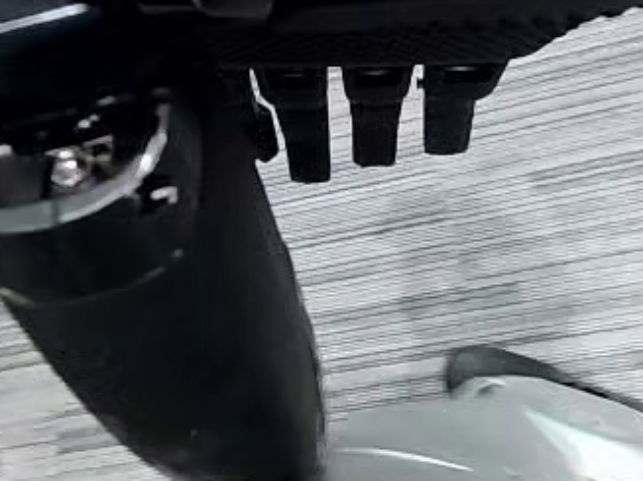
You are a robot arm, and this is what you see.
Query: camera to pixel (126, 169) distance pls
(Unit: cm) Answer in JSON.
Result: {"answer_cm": 6.1}
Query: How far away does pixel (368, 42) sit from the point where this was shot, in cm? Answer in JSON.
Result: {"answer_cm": 6.6}
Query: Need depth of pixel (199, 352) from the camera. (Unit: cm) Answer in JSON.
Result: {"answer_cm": 7.6}
